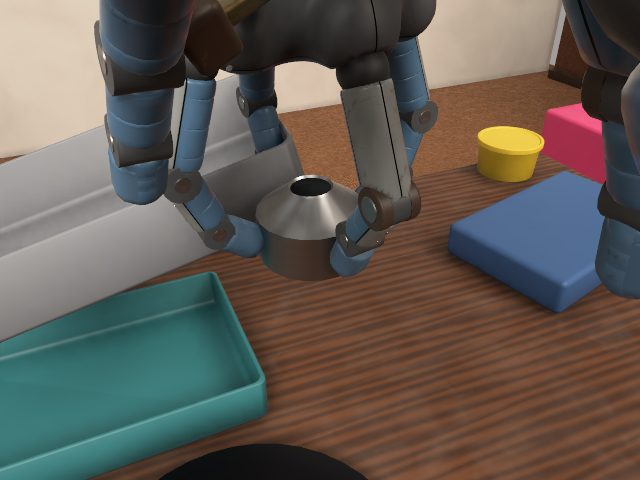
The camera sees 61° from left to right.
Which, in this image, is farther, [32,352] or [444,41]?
[444,41]

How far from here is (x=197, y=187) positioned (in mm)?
281

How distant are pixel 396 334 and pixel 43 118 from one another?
2934 millimetres

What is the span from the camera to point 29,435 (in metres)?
0.51

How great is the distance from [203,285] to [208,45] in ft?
1.69

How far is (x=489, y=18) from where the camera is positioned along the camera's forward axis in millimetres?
3805

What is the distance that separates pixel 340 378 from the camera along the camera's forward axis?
1.887 ft

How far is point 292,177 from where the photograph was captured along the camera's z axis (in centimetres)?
36.0

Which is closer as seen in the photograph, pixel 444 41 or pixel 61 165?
pixel 61 165

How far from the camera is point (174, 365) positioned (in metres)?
0.59

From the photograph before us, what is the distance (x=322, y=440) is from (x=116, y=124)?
0.41m

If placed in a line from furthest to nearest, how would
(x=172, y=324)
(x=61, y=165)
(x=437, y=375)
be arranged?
(x=172, y=324) → (x=437, y=375) → (x=61, y=165)

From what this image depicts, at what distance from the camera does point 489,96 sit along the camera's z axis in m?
3.74

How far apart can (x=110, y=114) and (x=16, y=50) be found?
10.208 feet

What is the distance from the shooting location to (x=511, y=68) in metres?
4.10

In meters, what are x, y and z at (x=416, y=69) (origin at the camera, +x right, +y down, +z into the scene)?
(0.056, -0.098, 0.310)

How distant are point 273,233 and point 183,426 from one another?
26.6 centimetres

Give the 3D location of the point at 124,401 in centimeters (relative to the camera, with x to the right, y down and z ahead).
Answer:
(-19.9, 16.4, 54.7)

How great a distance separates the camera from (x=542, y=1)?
3.92 m

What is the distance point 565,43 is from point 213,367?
4161mm

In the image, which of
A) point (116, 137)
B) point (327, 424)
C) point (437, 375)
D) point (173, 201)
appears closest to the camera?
point (116, 137)

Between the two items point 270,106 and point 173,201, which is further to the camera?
point 270,106

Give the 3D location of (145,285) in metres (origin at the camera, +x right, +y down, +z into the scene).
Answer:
(-0.233, 0.061, 0.719)
